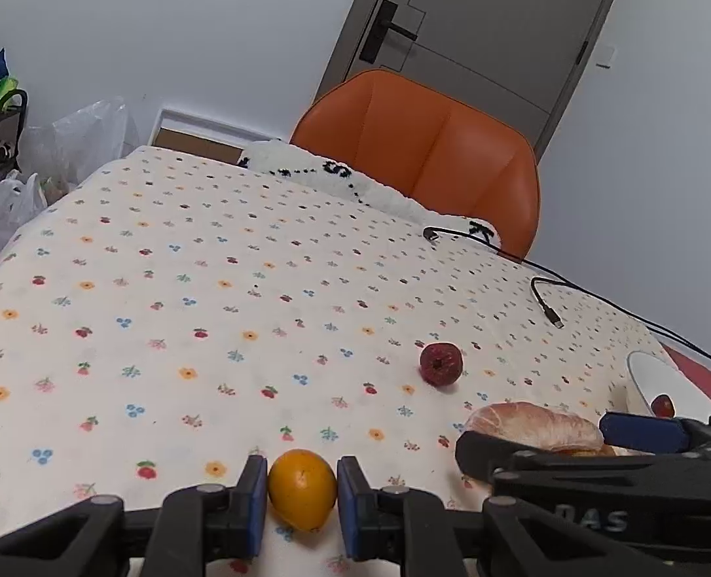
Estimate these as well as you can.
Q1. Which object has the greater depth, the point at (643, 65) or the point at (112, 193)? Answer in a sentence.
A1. The point at (643, 65) is the more distant one.

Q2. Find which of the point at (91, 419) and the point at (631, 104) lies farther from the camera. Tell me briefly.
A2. the point at (631, 104)

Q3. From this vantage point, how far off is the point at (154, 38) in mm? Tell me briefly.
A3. 1361 mm.

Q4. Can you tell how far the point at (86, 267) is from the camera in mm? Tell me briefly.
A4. 231 mm or so.

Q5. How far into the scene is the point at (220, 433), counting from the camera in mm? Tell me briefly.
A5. Roughly 175 mm.

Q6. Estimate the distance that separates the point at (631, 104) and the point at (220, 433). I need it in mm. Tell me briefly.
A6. 1664 mm

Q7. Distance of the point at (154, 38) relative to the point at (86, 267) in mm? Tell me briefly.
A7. Just about 1488 mm.

